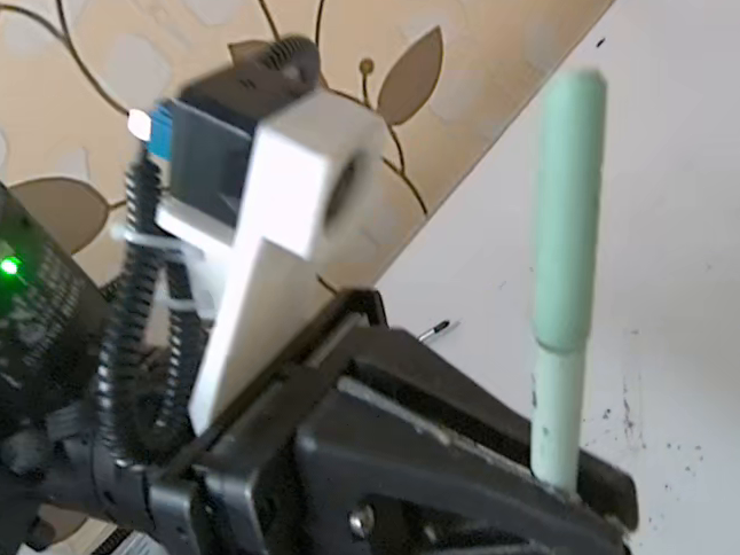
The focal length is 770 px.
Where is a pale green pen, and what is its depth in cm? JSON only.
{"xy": [569, 172], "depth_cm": 15.3}
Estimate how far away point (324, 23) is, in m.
0.785
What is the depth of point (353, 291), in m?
0.263
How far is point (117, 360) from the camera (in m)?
0.201
